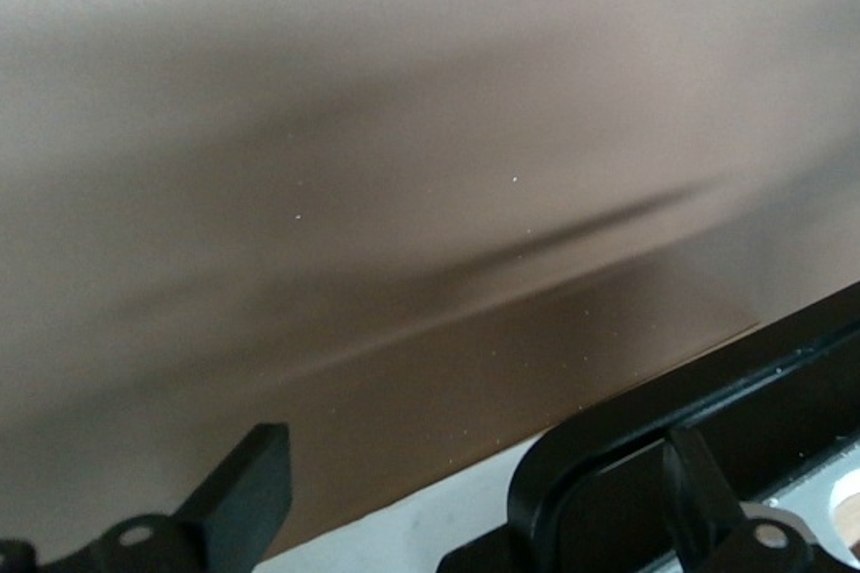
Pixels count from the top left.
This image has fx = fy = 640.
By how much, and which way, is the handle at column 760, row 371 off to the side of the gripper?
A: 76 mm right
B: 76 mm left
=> A
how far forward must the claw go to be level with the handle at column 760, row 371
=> 9 mm.
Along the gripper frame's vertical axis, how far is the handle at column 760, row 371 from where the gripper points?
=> 15 mm up.
